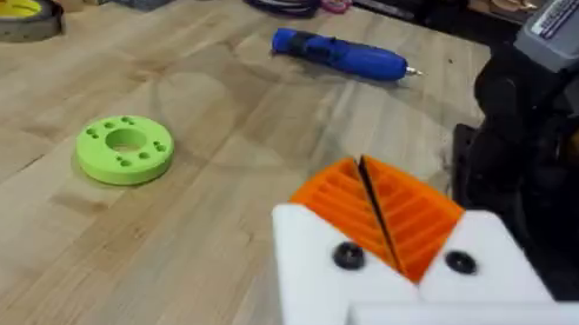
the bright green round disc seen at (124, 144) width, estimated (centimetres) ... 8.5
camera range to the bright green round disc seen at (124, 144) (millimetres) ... 422
